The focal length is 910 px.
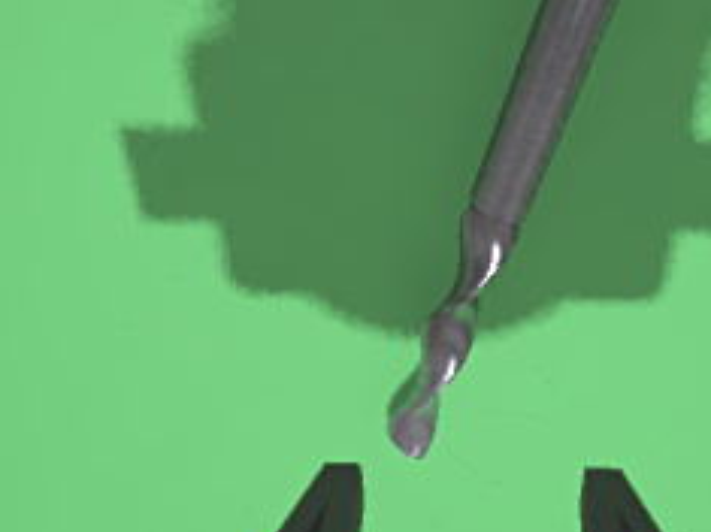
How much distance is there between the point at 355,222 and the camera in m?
0.186

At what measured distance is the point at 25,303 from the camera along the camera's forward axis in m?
0.208

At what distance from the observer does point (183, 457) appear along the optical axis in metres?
0.231

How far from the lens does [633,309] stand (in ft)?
0.620

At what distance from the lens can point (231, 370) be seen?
21.2 cm

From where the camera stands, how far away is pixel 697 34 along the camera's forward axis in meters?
0.155

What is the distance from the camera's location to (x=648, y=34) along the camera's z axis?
0.157 metres

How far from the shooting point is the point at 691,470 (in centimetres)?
21.4

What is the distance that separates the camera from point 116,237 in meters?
0.195
